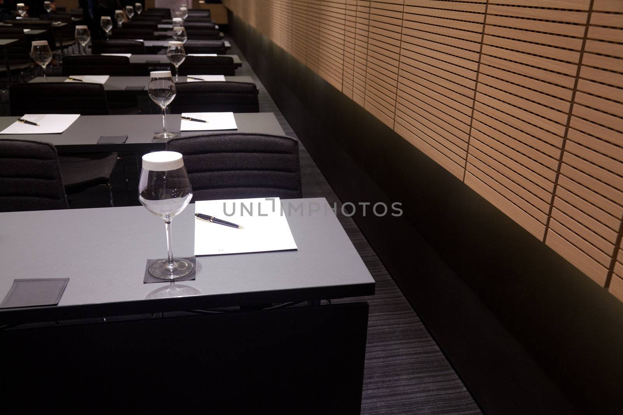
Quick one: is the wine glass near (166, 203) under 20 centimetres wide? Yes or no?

yes

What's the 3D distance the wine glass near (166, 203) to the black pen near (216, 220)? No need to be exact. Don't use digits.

twenty-six centimetres

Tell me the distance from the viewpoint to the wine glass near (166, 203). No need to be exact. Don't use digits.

one hundred forty-three centimetres

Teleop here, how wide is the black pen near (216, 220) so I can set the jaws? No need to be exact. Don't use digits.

one centimetre

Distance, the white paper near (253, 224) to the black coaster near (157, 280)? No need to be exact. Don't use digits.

twenty-nine centimetres

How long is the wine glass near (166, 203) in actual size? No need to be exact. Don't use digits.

twenty-three centimetres

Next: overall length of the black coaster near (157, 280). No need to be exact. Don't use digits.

ten centimetres

